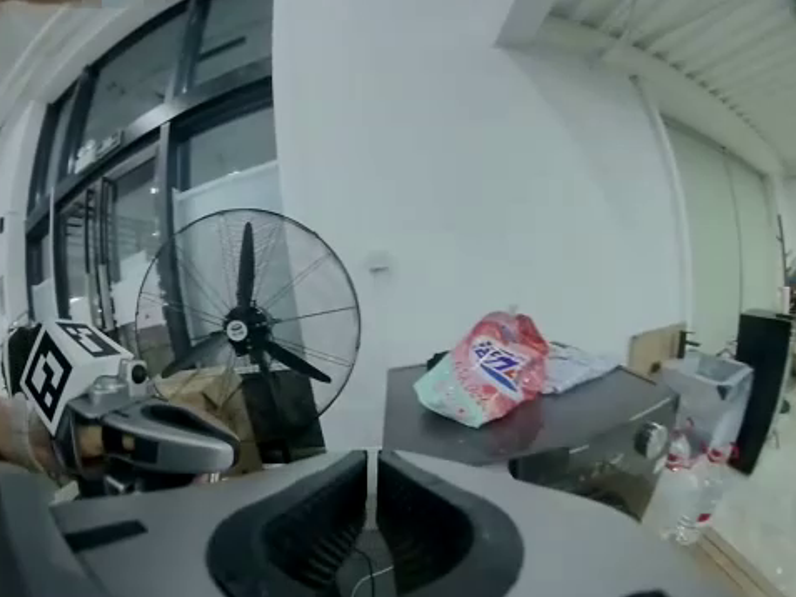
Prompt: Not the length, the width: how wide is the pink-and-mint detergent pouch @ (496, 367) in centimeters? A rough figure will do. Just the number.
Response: 16

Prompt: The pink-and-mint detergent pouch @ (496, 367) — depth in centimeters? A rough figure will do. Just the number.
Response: 44

